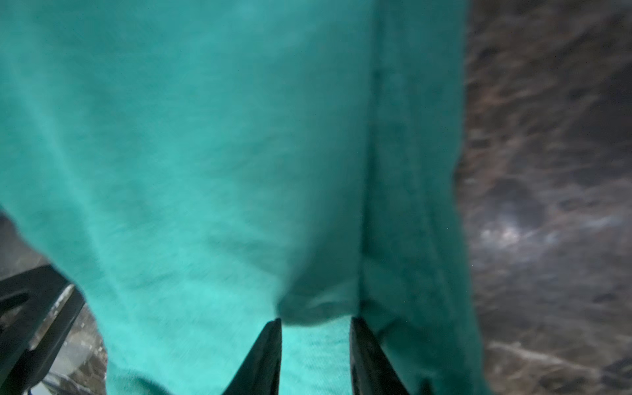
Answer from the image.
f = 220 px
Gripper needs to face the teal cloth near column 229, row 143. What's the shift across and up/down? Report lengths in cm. left by 3 centimetres, up by 7 centimetres
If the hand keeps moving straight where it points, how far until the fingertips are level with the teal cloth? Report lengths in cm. 1 centimetre
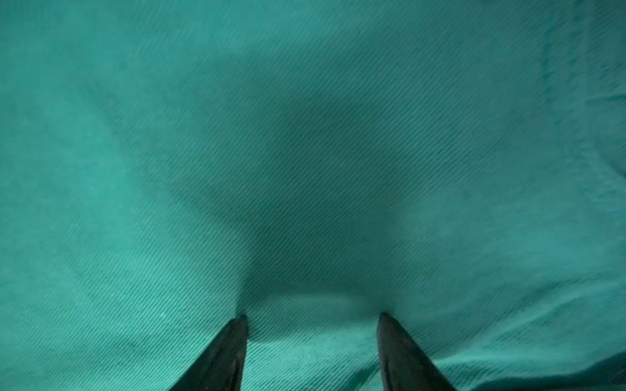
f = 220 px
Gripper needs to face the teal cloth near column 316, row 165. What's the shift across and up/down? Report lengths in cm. right by 0 centimetres, up by 6 centimetres
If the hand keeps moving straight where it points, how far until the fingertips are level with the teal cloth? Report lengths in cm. 2 centimetres
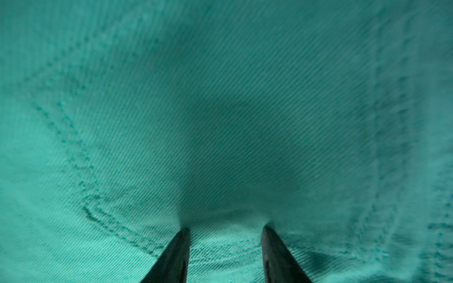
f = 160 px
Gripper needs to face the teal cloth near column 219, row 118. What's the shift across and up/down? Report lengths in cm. left by 0 centimetres, up by 6 centimetres
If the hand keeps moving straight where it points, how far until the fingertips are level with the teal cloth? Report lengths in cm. 1 centimetre
